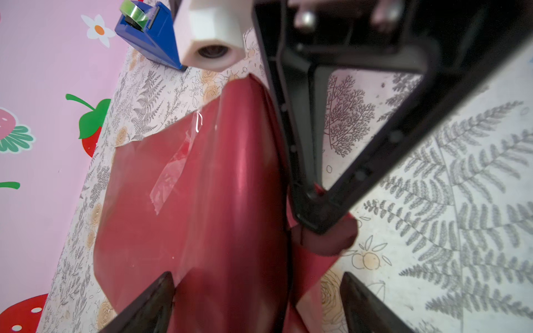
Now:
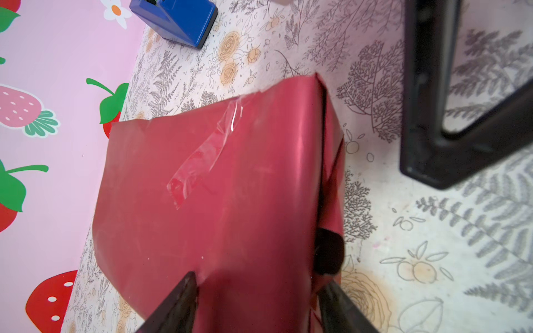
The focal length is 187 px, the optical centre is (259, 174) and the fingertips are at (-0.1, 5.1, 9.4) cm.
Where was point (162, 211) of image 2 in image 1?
[145, 219]
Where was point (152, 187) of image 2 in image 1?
[139, 198]
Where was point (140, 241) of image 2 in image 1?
[128, 251]
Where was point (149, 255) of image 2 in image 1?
[134, 262]
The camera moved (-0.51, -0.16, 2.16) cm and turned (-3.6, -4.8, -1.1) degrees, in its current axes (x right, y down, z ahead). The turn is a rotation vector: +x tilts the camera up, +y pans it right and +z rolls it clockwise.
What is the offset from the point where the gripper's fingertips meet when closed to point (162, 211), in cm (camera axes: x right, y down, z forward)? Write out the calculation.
Match in image 1: (145, 219)
Lens distortion: small
With the camera's turn undone = (145, 219) rotated by (3.6, 4.8, 1.1) degrees = (166, 203)
Shift in y = 203 - 211 = -8 px, too small to triangulate
Estimated depth ≈ 12.9 cm
Right of the camera ≈ -6.7 cm
Down from the camera ≈ 2.3 cm
From the fingertips = (right, down, depth) - fingertips = (-6.7, 2.3, 12.9) - (-0.1, 5.1, 9.4) = (-6.6, -2.8, 3.5) cm
Between the fingers? no
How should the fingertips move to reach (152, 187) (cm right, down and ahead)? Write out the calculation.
Match in image 1: (139, 198)
Lens distortion: small
With the camera's turn undone = (139, 198) rotated by (3.6, 4.8, 1.1) degrees = (160, 183)
Shift in x = 160 - 152 = 8 px, too small to triangulate
Estimated depth ≈ 14.1 cm
Right of the camera = (x - centre x) · depth / focal length = (152 - 259) · 14.1 / 187 = -8.1 cm
Down from the camera = (y - centre y) · depth / focal length = (187 - 174) · 14.1 / 187 = 1.0 cm
From the fingertips = (right, down, depth) - fingertips = (-8.1, 1.0, 14.1) - (-0.1, 5.1, 9.4) = (-8.0, -4.1, 4.7) cm
Between the fingers? no
